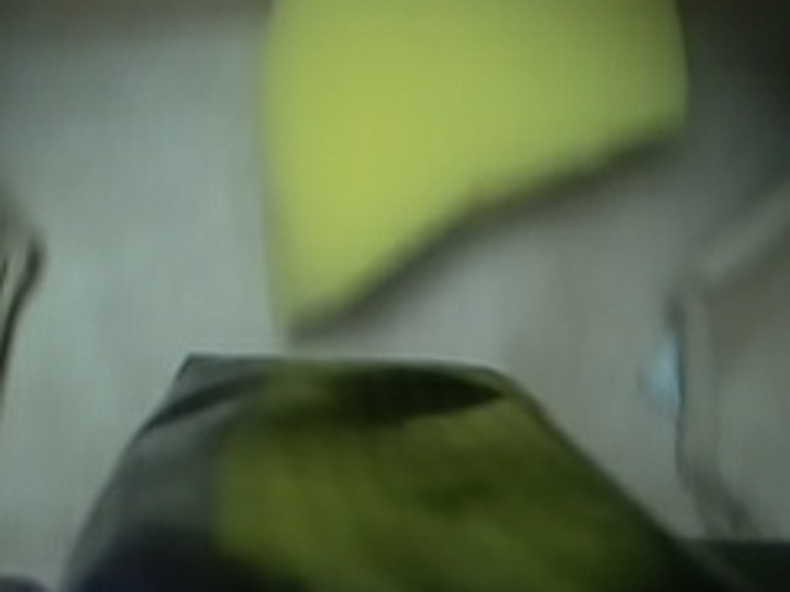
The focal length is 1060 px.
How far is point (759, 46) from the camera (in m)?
0.151
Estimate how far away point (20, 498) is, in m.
0.148
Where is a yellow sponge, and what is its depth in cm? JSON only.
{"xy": [469, 90], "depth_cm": 12.5}
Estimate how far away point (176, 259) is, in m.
0.152
